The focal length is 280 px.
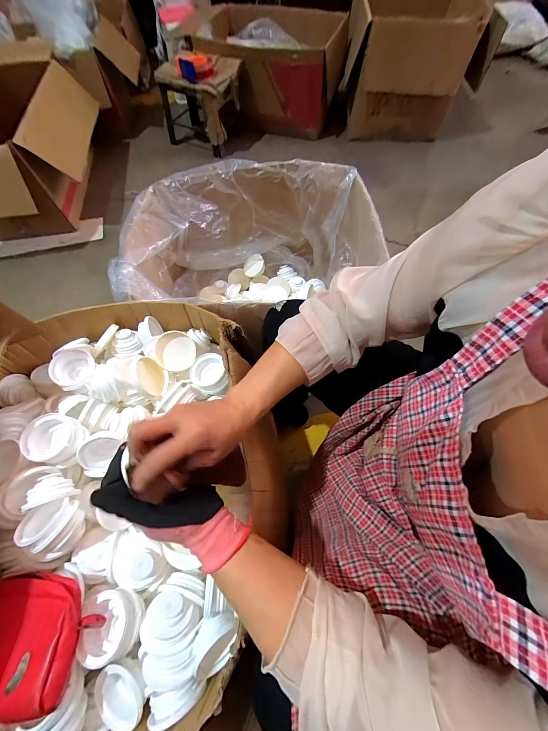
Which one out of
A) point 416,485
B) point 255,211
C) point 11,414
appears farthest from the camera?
point 255,211

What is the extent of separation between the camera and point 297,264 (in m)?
0.977

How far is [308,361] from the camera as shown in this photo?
358 millimetres

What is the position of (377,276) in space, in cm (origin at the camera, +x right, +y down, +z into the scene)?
(12.3, -10.7, 33.8)

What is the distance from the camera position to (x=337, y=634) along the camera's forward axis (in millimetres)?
251

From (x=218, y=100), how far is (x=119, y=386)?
1308 millimetres

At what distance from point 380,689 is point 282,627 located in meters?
0.084

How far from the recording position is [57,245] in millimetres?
1078

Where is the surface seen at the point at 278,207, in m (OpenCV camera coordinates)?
(0.012, -0.483, 0.852)

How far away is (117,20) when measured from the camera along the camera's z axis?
1.096m

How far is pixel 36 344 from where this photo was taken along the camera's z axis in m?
0.566

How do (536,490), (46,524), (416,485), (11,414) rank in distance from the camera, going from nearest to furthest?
(536,490) < (416,485) < (46,524) < (11,414)

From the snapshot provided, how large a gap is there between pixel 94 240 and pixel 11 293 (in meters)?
0.348

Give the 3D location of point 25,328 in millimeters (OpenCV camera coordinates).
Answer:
(-431, -65, 471)

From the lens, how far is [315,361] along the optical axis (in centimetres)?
36.2

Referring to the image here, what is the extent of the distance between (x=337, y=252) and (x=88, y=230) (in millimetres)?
1000

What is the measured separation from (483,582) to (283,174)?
3.052ft

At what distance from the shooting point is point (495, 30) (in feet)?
4.331

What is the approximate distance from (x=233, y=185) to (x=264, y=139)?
921 mm

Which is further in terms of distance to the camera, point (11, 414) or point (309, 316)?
point (11, 414)

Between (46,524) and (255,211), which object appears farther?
(255,211)

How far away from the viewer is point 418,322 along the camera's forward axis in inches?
12.08
